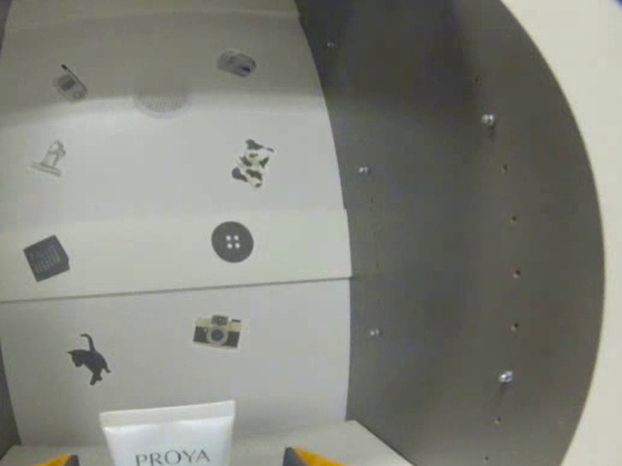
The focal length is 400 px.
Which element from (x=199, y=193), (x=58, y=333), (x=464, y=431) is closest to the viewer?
(x=464, y=431)

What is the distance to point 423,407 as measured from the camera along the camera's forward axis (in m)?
0.270

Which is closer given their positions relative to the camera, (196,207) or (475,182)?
(475,182)

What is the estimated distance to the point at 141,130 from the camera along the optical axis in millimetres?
362

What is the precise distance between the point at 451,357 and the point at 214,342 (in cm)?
21.6

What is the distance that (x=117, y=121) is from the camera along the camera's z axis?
13.98 inches

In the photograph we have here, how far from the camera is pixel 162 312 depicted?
337 mm

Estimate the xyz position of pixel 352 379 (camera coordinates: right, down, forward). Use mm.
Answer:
(50, 170, 389)

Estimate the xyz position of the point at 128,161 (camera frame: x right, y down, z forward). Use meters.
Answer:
(-0.170, -0.086, 0.352)

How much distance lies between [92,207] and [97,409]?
0.226 m

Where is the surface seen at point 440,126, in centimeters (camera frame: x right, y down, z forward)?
(9.3, -8.6, 25.7)

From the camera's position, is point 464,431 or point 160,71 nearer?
point 464,431

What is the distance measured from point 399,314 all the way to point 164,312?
0.209m

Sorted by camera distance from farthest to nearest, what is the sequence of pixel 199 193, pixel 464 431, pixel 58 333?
pixel 199 193 → pixel 58 333 → pixel 464 431

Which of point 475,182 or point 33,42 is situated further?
point 33,42

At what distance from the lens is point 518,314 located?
19.6 centimetres

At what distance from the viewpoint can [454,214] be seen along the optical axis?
0.833 ft

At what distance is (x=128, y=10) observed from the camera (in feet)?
1.256

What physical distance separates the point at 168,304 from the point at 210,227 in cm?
9.3

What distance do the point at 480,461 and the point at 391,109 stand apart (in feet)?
0.968

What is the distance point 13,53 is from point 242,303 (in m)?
0.420

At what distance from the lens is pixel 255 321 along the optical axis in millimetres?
368

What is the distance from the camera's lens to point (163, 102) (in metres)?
0.376
